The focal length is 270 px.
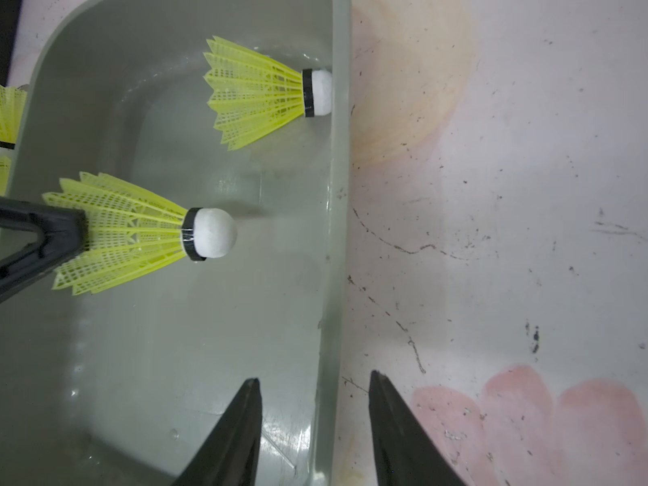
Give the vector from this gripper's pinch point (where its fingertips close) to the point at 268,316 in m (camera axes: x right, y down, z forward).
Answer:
(-0.035, -0.002, 0.088)

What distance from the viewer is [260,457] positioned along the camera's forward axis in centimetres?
17.4

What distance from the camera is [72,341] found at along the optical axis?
223 millimetres

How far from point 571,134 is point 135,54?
31.7 centimetres

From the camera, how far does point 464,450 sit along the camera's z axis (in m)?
0.148

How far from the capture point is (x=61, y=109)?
0.212 metres

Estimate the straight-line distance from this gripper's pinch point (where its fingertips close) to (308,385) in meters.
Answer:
0.083

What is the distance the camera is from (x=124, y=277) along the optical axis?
136 millimetres

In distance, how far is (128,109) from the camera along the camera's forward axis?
245 mm

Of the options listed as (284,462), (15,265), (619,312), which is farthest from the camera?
(284,462)

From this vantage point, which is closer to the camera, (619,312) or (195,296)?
(619,312)

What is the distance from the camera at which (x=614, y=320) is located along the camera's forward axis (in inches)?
5.40

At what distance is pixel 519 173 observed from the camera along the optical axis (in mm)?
156

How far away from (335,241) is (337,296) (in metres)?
0.021

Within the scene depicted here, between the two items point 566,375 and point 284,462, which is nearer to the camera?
point 566,375

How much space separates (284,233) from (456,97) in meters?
0.135

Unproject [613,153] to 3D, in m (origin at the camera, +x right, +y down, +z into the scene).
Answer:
(0.148, -0.043, 0.145)

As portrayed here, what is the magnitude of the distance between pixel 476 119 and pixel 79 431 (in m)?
0.363

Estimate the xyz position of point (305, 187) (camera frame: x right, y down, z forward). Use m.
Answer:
(-0.013, -0.036, 0.187)

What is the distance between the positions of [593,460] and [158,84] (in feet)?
1.224

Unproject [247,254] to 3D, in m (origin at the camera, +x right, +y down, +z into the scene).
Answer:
(-0.055, 0.008, 0.193)

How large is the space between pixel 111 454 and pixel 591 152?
0.368 metres

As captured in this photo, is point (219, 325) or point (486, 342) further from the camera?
point (219, 325)

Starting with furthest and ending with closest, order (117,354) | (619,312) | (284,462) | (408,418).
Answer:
(117,354) > (284,462) > (619,312) > (408,418)

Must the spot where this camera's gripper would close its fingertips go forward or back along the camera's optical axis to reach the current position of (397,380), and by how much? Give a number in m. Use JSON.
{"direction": "forward", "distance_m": 0.064}

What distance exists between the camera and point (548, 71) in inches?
6.21

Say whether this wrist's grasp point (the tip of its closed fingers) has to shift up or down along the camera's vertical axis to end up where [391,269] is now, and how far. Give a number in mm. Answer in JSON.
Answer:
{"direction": "up", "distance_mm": 34}
